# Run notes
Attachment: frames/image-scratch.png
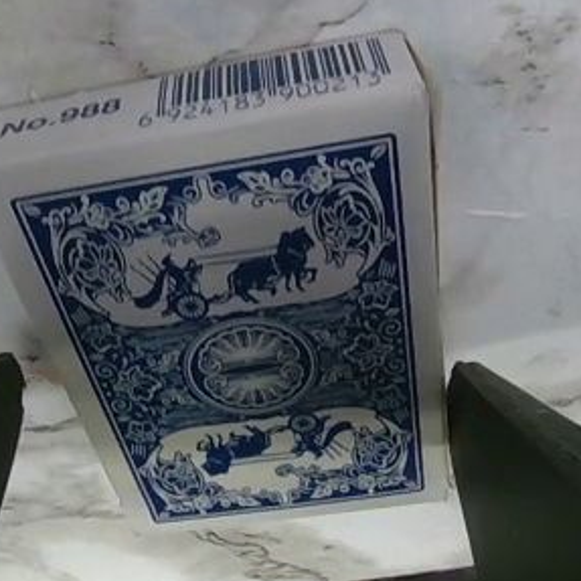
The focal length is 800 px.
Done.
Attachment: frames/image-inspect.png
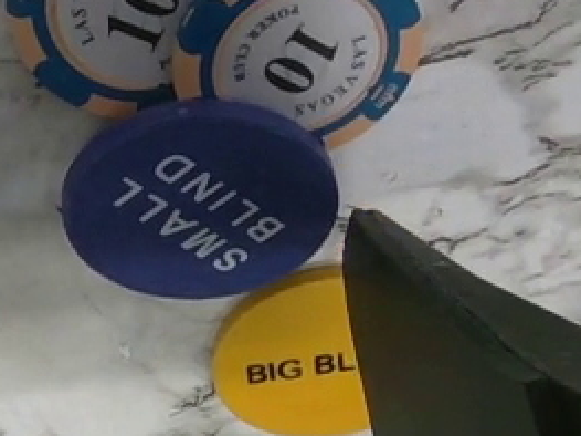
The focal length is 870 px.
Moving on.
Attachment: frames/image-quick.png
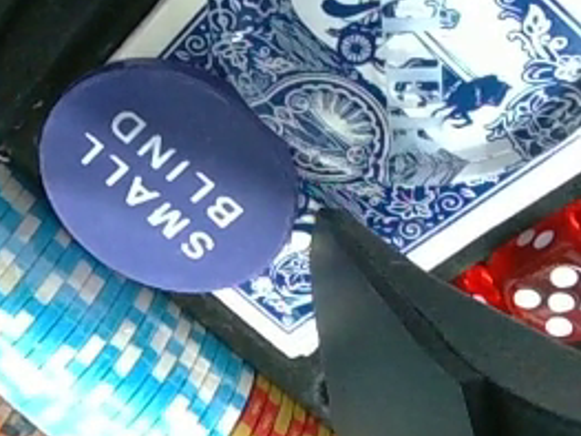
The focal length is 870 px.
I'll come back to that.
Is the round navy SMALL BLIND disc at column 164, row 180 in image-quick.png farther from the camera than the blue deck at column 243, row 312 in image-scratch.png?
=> Yes.
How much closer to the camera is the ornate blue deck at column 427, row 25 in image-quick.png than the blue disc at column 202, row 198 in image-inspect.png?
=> 2.4 centimeters.
